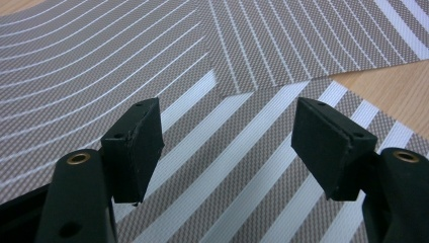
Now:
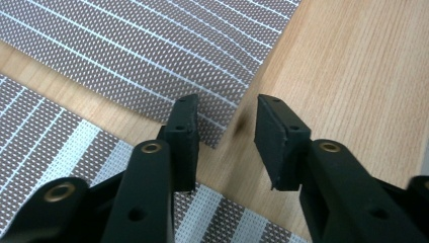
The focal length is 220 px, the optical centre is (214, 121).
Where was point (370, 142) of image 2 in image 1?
out of view
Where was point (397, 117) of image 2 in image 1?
out of view
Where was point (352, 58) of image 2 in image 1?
out of view
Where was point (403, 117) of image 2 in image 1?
out of view
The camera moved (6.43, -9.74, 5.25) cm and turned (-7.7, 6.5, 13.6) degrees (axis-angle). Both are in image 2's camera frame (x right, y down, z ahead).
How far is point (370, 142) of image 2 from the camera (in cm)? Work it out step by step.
Match in image 1: out of view, so can't triangulate
Depth by eye ≈ 11.7 cm
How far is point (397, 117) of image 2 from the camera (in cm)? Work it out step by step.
Match in image 1: out of view, so can't triangulate
Depth by eye ≈ 12.1 cm
